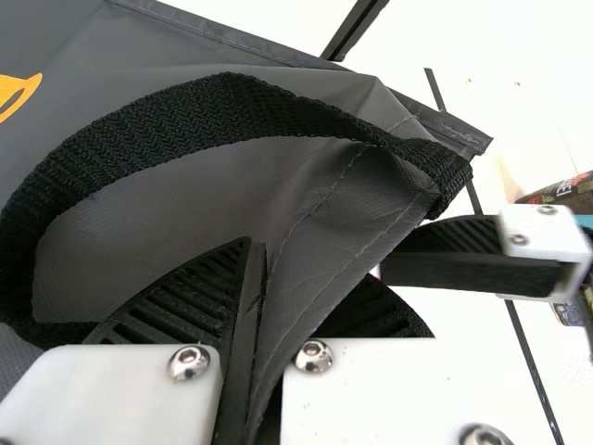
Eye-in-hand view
Determine the distance from the surface at (576, 180) to the surface at (580, 335). [cm]
24.7 cm
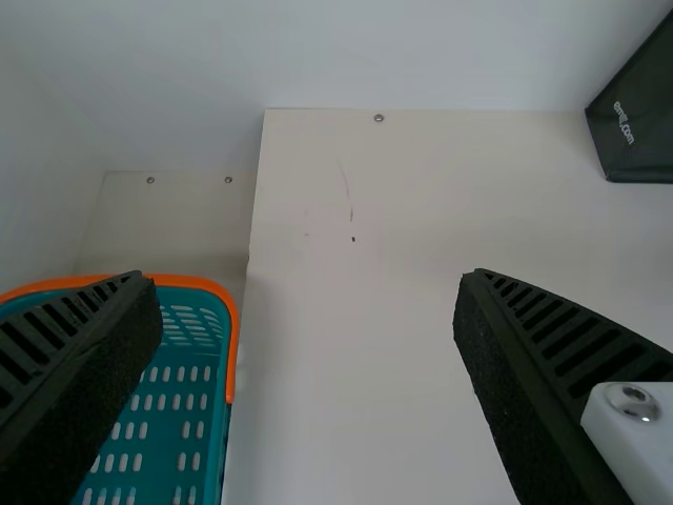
Determine the distance from the surface at (288, 211) to the surface at (256, 283). [cm]
10.1 cm
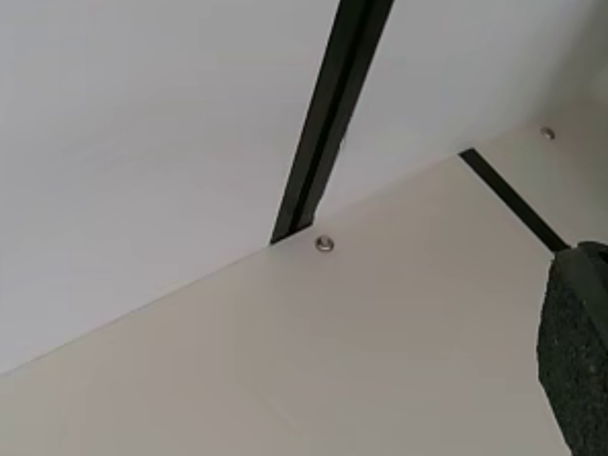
Determine the distance from the surface at (484, 454) to the surface at (600, 146). [cm]
33.2 cm
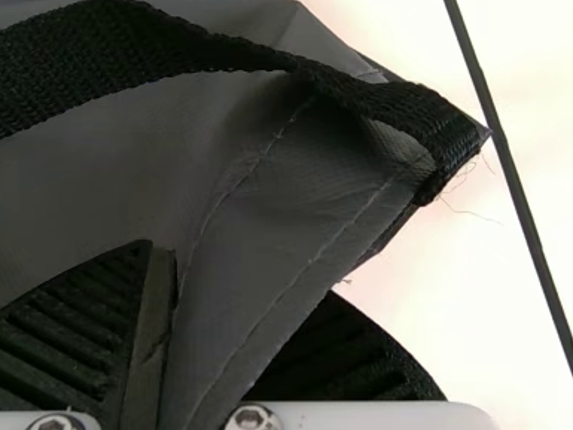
Determine the distance from the surface at (340, 26) to the surface at (462, 34). [cm]
14.5 cm
